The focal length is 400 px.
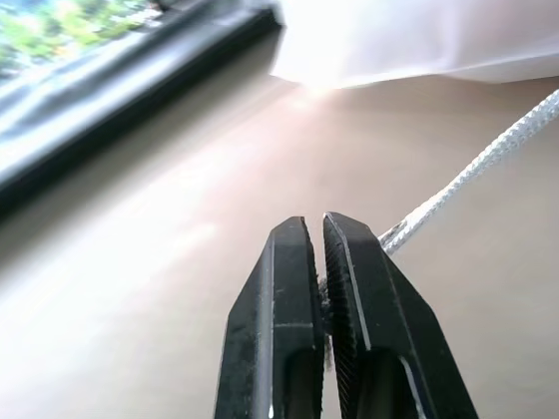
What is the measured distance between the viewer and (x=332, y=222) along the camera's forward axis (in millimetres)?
91

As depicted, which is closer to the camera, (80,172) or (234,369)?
(234,369)

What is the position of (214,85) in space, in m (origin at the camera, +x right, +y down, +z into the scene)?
(-0.052, -0.099, 0.309)

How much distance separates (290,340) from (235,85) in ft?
0.874

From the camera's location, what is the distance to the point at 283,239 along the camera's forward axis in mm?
82

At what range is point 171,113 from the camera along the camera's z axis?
298mm

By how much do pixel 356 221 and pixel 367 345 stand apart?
3.5 cm

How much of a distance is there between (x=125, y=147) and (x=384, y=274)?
25.7 centimetres

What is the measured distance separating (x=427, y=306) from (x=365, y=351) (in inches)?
0.59

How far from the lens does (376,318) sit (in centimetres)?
6.3

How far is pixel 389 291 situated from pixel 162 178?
0.655 feet

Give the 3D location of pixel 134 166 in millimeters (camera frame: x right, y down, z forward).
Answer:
(-98, -29, 263)

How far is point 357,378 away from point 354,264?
2.0 cm

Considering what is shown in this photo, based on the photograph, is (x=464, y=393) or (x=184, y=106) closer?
(x=464, y=393)

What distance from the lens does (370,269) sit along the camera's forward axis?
72 mm

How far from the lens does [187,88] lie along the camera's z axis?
0.977 feet

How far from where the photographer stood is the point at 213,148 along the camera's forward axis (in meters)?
0.248

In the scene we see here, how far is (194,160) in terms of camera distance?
246 mm

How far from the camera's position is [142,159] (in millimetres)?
266

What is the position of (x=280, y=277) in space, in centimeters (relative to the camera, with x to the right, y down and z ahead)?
(0.0, 1.2, 7.1)
